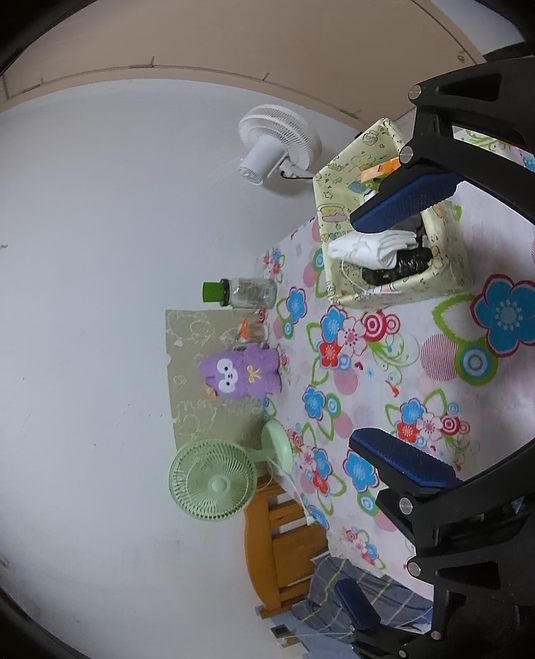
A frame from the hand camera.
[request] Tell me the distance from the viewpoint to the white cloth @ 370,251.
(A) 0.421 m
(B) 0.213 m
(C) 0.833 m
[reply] B
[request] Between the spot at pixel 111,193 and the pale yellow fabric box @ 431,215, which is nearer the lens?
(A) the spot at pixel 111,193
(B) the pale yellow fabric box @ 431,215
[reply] B
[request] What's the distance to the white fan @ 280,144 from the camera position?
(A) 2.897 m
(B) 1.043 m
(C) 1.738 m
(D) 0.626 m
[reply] D
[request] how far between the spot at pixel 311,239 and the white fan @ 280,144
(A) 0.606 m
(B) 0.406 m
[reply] B
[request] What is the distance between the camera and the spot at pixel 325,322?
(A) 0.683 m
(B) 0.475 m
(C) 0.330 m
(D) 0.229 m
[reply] B
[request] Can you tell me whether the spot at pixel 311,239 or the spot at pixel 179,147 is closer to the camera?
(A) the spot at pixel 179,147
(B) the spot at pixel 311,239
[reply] B
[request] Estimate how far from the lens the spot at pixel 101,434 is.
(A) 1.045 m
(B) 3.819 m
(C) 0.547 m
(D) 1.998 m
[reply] C
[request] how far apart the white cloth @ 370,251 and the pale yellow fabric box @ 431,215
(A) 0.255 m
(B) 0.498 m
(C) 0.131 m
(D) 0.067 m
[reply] D
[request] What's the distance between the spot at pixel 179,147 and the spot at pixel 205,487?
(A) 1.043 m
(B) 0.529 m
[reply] A
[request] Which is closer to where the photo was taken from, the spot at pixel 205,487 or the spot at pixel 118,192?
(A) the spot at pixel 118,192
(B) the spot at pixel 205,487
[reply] B
